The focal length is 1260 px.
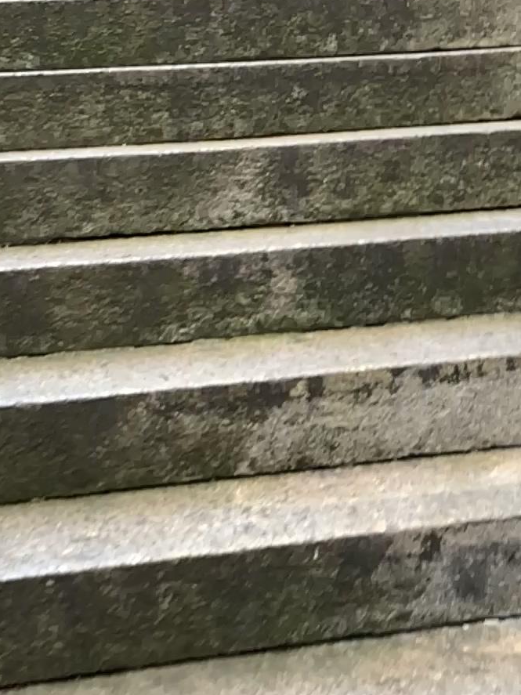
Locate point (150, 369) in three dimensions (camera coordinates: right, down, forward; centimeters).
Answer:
(-18, 4, 209)

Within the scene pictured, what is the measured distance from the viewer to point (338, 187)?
267cm

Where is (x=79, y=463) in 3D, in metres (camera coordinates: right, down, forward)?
(-0.28, 0.18, 1.99)

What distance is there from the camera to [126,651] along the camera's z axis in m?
1.73

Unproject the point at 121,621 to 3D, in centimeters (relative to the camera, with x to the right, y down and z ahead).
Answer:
(-19, 38, 173)

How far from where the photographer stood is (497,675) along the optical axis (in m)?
1.67

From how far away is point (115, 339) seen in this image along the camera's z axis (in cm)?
226

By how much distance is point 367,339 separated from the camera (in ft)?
7.07

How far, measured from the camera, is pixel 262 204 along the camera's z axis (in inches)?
102

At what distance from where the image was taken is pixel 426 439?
2.08 m

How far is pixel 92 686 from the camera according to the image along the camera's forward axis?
5.60 ft

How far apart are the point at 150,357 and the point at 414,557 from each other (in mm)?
617

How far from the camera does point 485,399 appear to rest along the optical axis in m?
2.10
